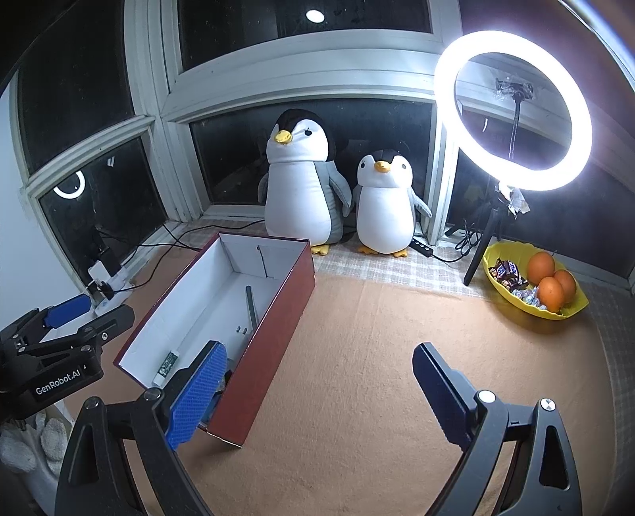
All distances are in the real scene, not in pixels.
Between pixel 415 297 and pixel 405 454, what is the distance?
0.27 meters

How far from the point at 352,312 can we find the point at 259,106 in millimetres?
512

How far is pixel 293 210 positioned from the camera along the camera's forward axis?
47.7 cm

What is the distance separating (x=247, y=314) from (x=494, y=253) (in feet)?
1.71

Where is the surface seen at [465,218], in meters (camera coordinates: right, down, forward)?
(0.307, -0.119, 0.437)

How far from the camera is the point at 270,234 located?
543 mm

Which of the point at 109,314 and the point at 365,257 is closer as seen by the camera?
the point at 109,314

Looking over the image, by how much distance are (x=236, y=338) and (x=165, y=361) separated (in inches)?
5.36

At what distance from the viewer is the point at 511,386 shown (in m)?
0.26

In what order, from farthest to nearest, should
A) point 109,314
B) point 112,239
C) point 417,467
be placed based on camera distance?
point 112,239 > point 417,467 > point 109,314

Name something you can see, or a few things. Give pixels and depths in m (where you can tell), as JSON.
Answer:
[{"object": "lit ring light", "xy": [512, 107]}, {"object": "box", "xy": [274, 318], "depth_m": 0.308}]

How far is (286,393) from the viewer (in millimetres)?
313

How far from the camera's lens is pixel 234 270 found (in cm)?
50.4

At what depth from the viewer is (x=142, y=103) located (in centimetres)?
41.8

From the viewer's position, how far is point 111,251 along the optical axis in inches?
17.50

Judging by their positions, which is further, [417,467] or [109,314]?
[417,467]

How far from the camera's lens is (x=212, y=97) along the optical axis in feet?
1.38

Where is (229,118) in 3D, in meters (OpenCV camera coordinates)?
(-0.233, -0.411, 0.513)
